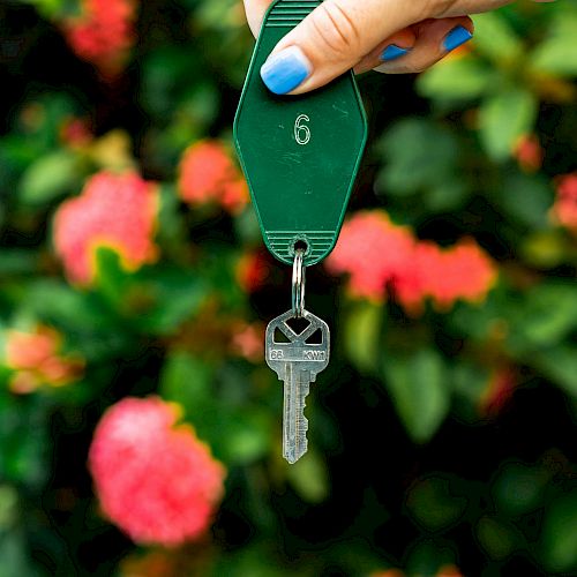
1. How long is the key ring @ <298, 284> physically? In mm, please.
That's around 23 mm.
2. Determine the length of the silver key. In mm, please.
I'd guess 53 mm.
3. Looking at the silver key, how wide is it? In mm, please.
Probably around 20 mm.
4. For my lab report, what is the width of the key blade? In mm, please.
Probably around 7 mm.
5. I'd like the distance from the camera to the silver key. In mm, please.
578 mm from the camera.
